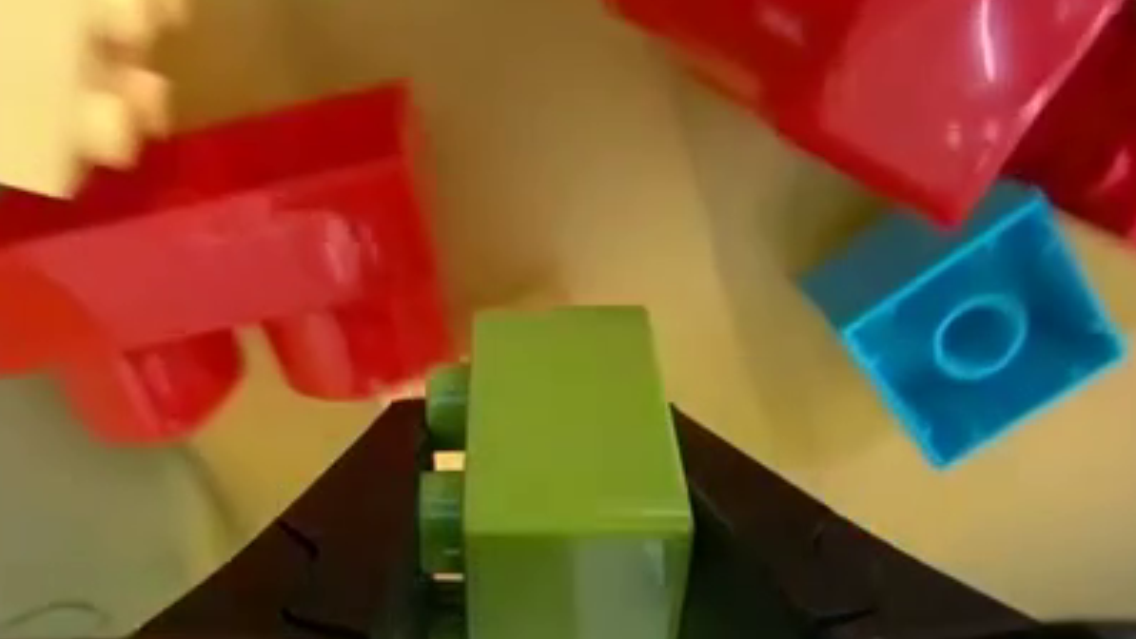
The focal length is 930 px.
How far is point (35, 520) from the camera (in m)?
0.171
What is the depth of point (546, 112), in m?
0.144
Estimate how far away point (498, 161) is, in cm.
14.7
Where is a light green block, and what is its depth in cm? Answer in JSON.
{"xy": [552, 512], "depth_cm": 7.8}
